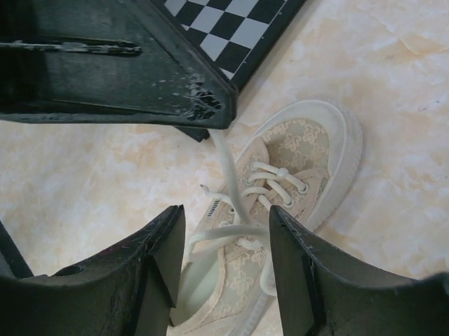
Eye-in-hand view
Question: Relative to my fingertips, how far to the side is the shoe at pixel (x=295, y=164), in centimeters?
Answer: 5.9 centimeters to the right

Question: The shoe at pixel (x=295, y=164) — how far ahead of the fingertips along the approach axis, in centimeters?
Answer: 9.4 centimeters

